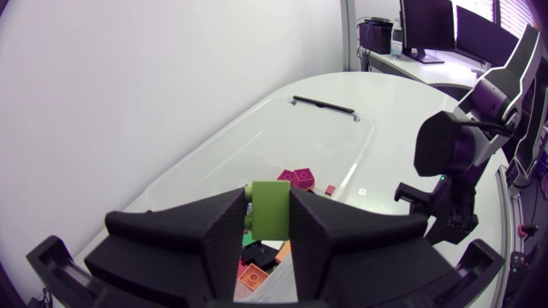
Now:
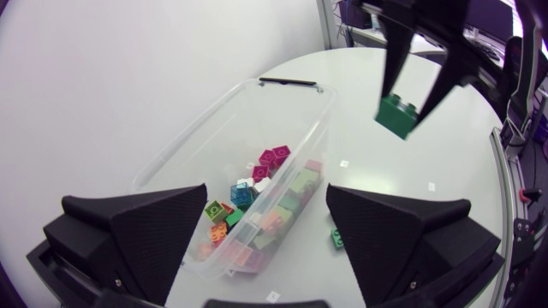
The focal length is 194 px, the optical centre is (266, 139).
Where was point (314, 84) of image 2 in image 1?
[353, 112]
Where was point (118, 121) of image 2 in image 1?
[128, 116]
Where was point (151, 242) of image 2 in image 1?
on the gripper
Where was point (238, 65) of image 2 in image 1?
[257, 76]
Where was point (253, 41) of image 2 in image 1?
[275, 53]
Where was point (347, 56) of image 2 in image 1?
[364, 79]
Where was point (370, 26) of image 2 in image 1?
[388, 51]
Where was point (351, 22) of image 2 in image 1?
[370, 46]
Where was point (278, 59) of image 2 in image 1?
[296, 74]
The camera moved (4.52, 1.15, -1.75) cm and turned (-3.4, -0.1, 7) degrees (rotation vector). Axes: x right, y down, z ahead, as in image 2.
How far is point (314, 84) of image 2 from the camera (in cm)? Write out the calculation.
Same point in image 1: (353, 112)
Lens distortion: too large to triangulate
Estimated depth ≈ 27.2 cm
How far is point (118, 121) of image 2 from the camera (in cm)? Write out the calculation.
Same point in image 1: (128, 116)
Lens distortion: too large to triangulate
Estimated depth ≈ 39.9 cm
